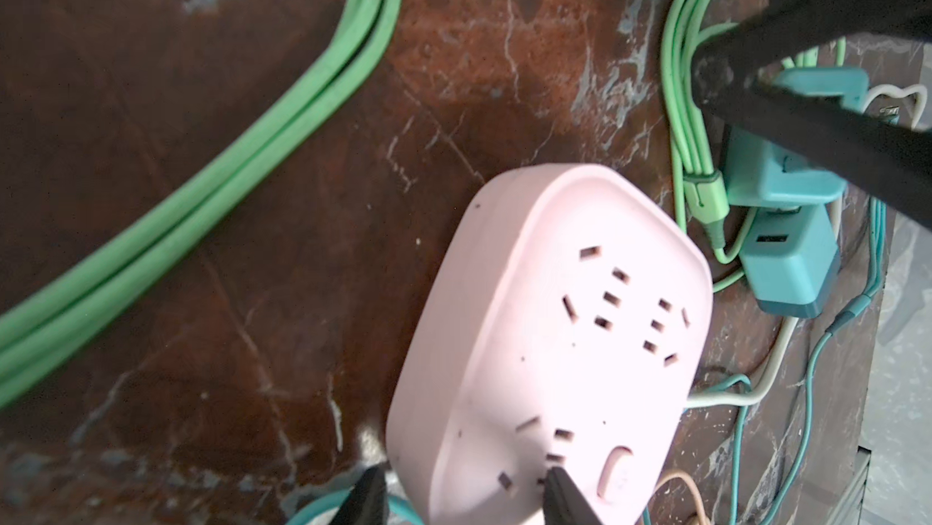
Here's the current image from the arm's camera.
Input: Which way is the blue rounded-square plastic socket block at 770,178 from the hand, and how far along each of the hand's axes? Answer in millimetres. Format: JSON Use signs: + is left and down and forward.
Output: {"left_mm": -116, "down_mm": -56, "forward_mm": 77}
